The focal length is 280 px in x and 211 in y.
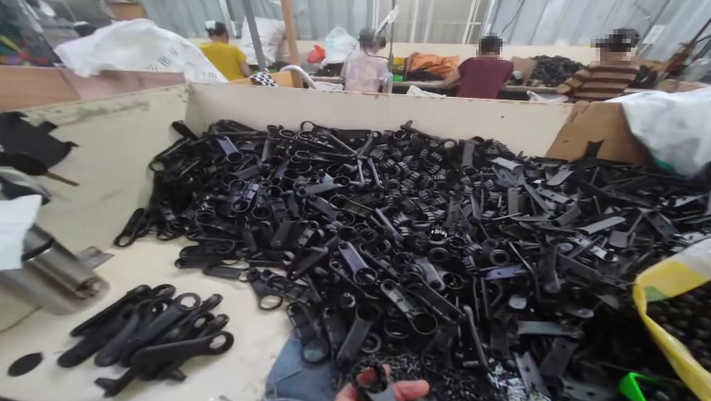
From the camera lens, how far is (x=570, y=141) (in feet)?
1.73

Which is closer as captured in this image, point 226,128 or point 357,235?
point 357,235

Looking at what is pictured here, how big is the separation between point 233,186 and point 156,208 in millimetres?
172

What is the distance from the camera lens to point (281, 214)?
478mm

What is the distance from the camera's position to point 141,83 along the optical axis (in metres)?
0.62

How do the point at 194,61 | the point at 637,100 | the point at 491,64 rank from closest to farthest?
the point at 637,100
the point at 194,61
the point at 491,64

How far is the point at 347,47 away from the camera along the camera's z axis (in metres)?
2.47

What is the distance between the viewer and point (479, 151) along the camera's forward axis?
52.5cm

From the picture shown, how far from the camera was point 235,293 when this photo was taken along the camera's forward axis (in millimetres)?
422

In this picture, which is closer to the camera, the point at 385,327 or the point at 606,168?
the point at 385,327

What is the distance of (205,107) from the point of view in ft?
2.05

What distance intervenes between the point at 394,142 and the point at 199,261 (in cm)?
45.1

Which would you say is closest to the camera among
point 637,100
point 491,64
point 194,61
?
point 637,100

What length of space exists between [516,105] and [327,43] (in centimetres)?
274.9

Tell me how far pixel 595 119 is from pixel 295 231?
0.59 m

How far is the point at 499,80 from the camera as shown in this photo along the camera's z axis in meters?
2.06

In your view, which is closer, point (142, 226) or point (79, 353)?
point (79, 353)

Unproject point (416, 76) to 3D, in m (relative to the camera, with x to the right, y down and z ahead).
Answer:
(0.542, -1.448, 2.465)

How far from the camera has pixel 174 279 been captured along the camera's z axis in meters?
0.45

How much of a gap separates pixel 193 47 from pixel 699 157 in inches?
42.61

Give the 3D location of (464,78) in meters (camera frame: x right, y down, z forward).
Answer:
(0.826, -1.215, 2.092)

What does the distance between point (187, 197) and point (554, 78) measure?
10.166 feet

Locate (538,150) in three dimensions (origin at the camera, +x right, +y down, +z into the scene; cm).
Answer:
(37.3, -13.3, 55.6)
